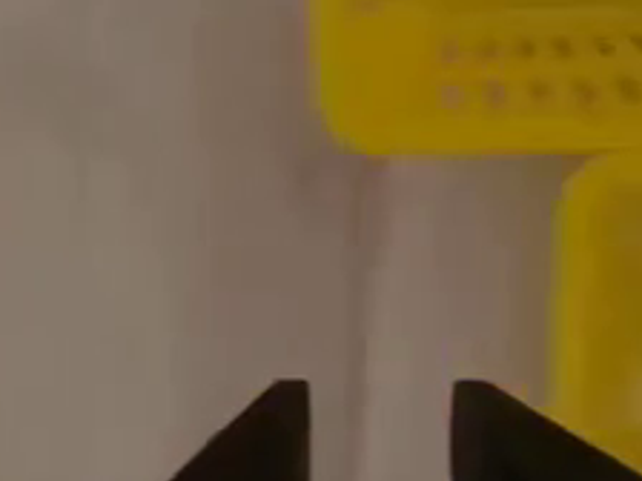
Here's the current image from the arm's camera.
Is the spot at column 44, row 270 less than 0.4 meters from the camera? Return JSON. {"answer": true}
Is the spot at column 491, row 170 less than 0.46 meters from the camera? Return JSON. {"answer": true}
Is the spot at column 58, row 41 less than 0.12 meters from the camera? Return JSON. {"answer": false}
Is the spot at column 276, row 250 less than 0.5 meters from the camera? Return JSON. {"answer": true}
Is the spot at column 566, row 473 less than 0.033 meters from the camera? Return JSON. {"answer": false}
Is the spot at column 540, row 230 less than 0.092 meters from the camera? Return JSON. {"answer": false}
